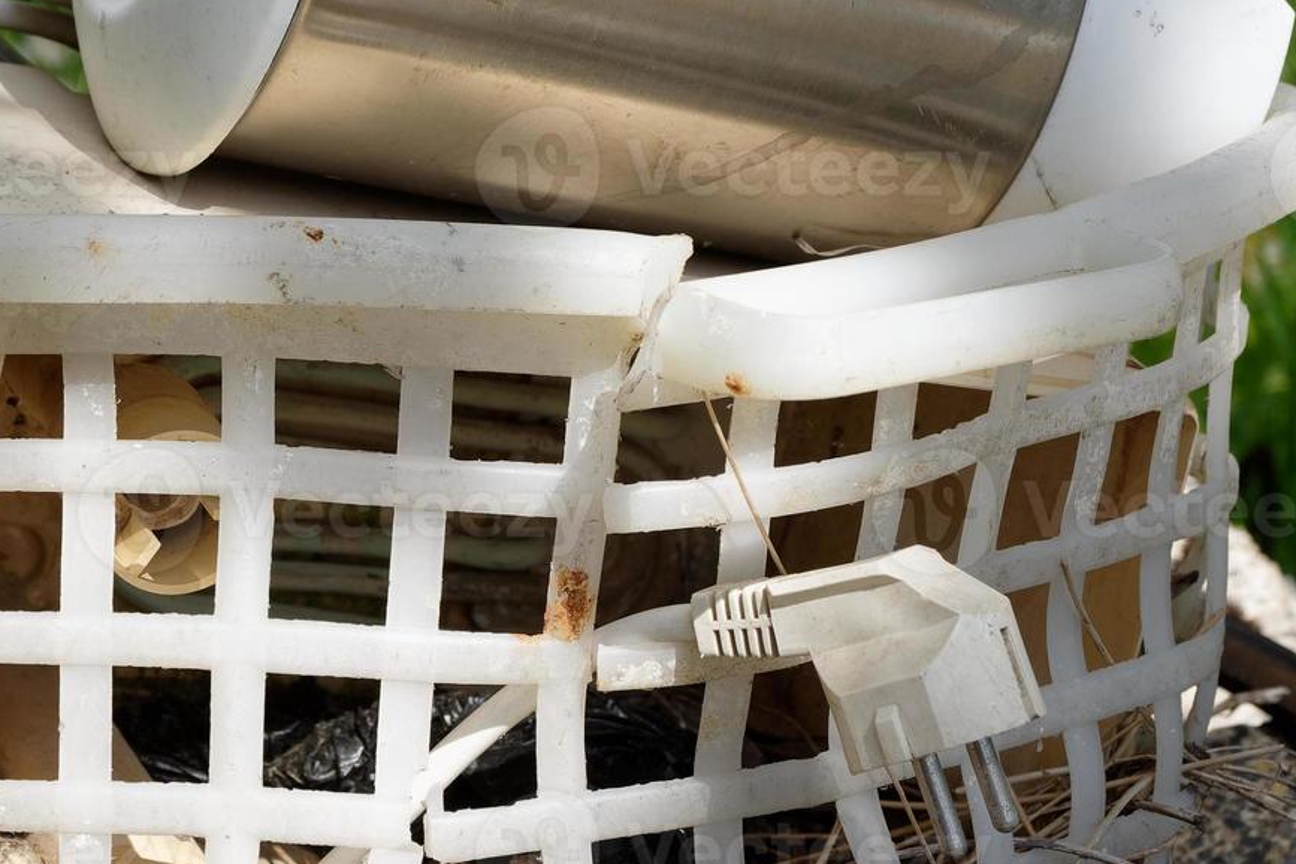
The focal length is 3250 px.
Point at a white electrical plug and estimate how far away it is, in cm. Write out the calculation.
Location: (894, 667)
Edges: (715, 588), (1014, 728)
Size in the image = √((1014 − 715)² + (728 − 588)²) = 330 px
Actual size ≈ 6.5 cm
Depth = focal length × actual size ÷ size in the image = 3250 × 6.5 ÷ 330 = 64.0 cm
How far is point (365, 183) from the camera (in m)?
0.78
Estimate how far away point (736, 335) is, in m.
0.64
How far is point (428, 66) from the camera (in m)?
0.74
